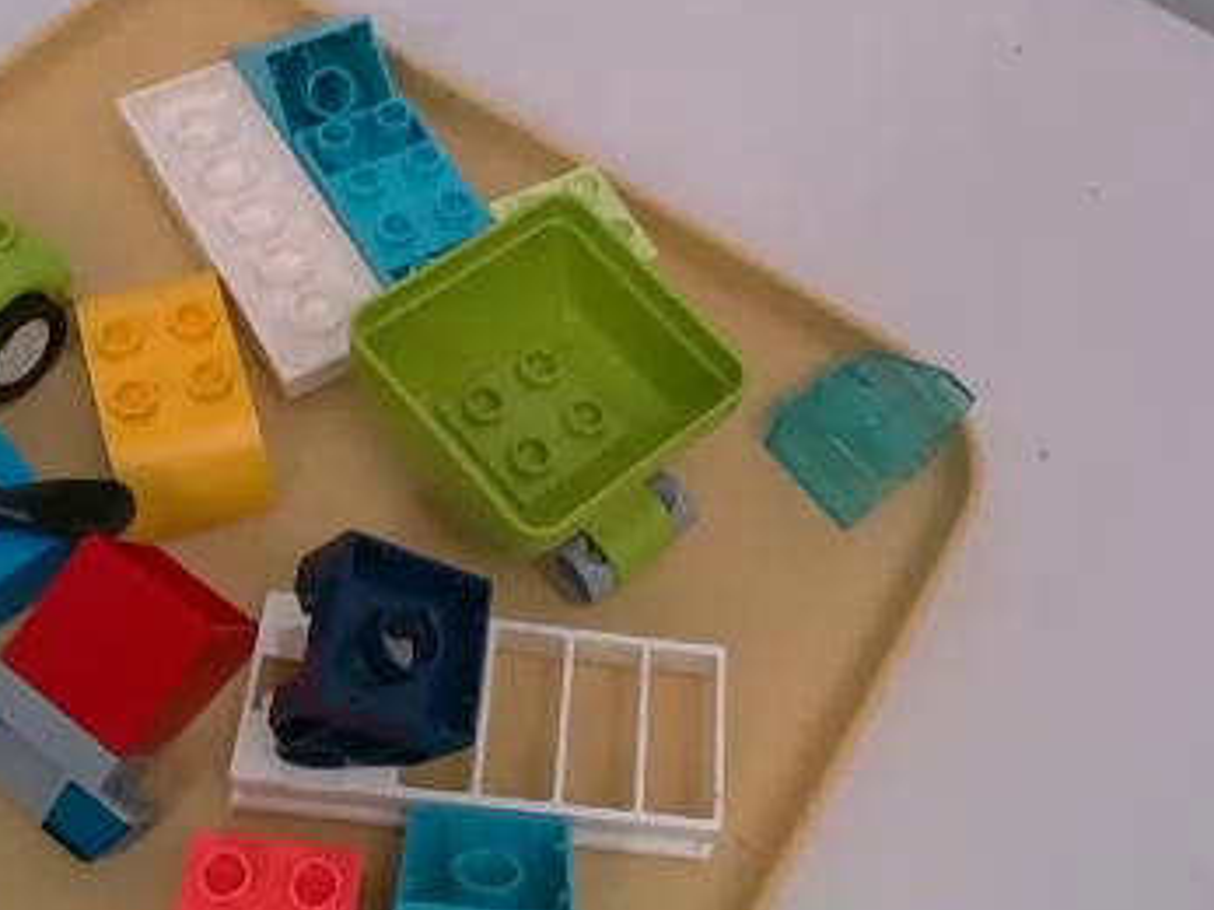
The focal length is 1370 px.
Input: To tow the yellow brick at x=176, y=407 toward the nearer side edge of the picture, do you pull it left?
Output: yes
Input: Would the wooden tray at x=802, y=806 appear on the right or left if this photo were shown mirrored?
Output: left
